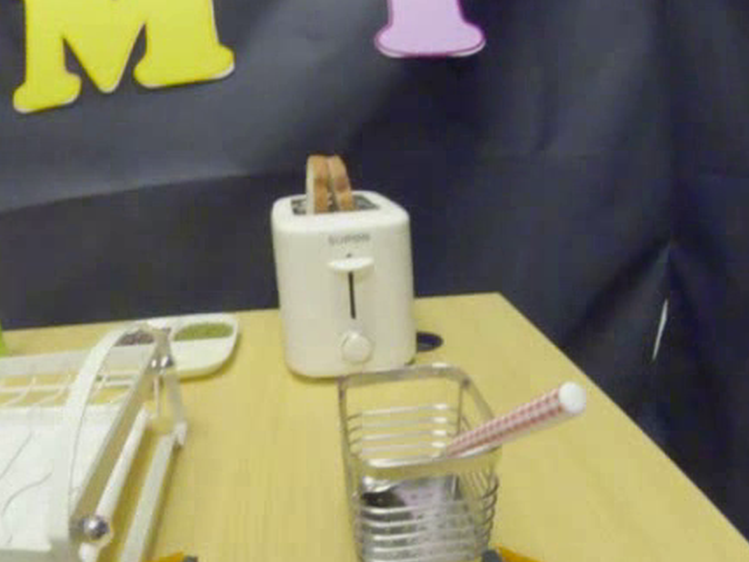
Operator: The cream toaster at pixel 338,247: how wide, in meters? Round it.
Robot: 0.12 meters or so.
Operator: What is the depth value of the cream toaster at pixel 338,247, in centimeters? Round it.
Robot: Roughly 47 centimeters.
